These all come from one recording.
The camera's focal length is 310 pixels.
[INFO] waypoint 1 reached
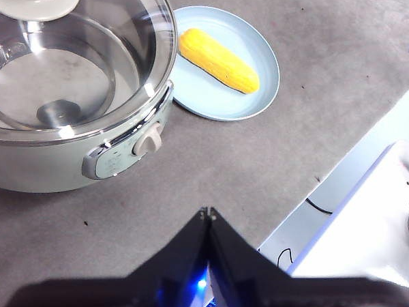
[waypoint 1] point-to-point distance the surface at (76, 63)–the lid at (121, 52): 5.2 centimetres.
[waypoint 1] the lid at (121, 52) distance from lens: 36.7 centimetres.
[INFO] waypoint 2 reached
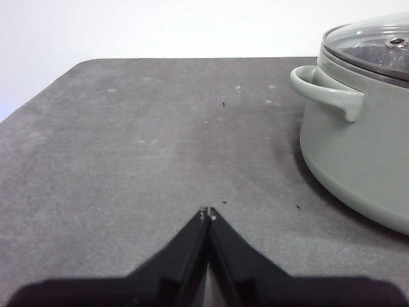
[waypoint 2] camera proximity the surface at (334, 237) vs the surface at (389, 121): The surface at (389, 121).
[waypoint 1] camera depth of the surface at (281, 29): 55.0 centimetres.
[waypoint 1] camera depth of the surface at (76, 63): 35.8 centimetres.
